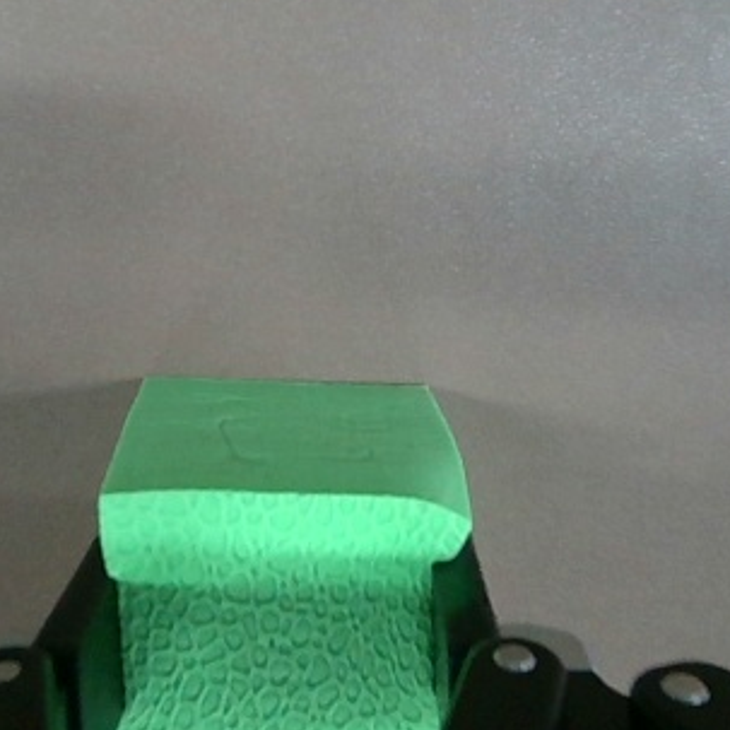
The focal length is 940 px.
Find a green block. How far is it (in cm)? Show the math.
Position in the image: (280, 516)
Edges: (121, 594), (427, 602)
Size in pixels = sqrt((427 - 121)**2 + (602 - 594)**2) = 306 px
Physical size ~ 4.6 cm
Depth = focal length * physical size / size in pixels = 940 * 4.6 / 306 = 14.1 cm
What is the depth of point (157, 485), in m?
0.136
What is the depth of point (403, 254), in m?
0.198
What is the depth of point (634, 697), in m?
0.107
